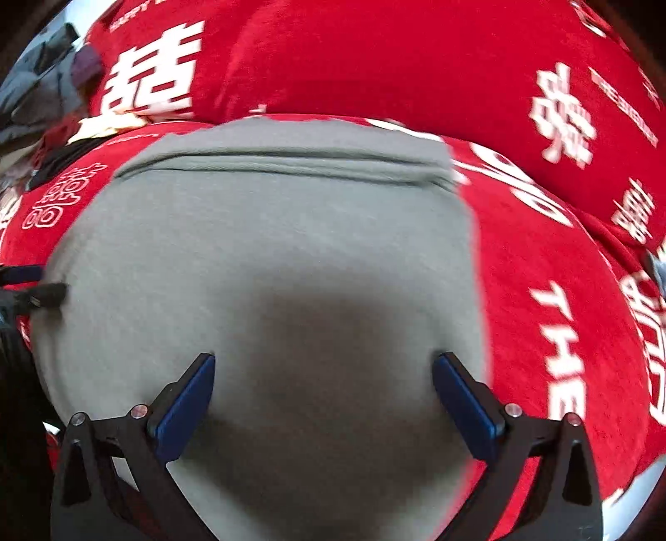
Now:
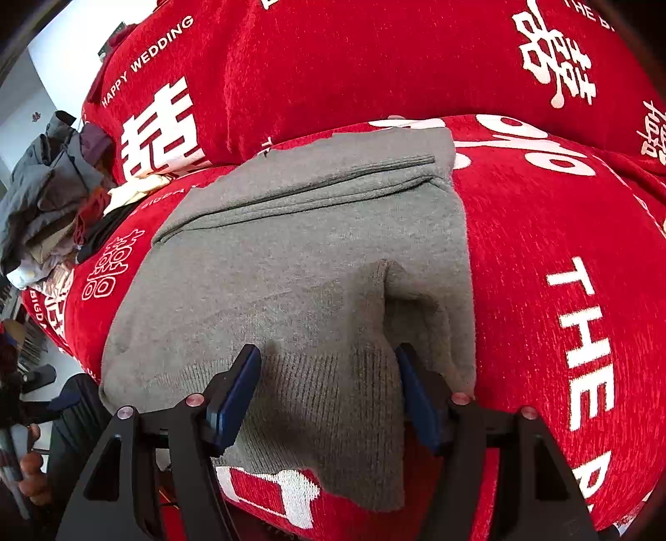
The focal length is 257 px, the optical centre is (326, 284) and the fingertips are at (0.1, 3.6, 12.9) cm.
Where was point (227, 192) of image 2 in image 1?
[213, 141]
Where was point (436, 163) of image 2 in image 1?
[444, 169]
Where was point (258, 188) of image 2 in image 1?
[254, 142]
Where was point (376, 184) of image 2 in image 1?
[384, 170]
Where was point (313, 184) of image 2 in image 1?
[316, 152]
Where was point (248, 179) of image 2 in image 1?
[239, 134]
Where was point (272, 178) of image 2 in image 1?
[268, 137]
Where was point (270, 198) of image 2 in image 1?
[266, 154]
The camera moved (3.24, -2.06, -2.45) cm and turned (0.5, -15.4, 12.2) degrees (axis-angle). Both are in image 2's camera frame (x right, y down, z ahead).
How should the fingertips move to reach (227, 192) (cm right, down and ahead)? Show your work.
Match in image 1: (213, 141)
Lens distortion: too large to triangulate
Estimated depth ≈ 28.0 cm
Right of the camera ≈ -12.0 cm
Down from the camera ≈ -11.0 cm
From the fingertips = (right, down, depth) - fingertips = (-12.0, -11.0, 28.0) - (0.1, 3.6, 12.9) = (-12.1, -14.6, 15.1) cm
Between the fingers? no
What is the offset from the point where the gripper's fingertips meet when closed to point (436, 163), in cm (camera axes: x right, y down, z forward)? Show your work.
Match in image 1: (444, 169)
Lens distortion: large, but it has little effect on this depth
Without the rotation = (444, 169) rotated by (-0.5, 15.4, -12.2) degrees = (506, 119)
Parallax in x = 506 - 436 = 70 px
Pixels from centre = 506 - 326 = 180 px
Depth = (focal length × move right - pixels from centre × move ahead) / parallax = (257 × 3.24 - 180 × (-2.45)) / 70 = (832.68 - (-441)) / 70 = 1273.68 / 70 = 18.2 cm
Right of the camera ≈ 9.2 cm
Down from the camera ≈ -10.1 cm
From the fingertips = (right, down, depth) - fingertips = (9.2, -10.1, 18.2) - (0.1, 3.6, 12.9) = (9.1, -13.7, 5.3) cm
Between the fingers? no
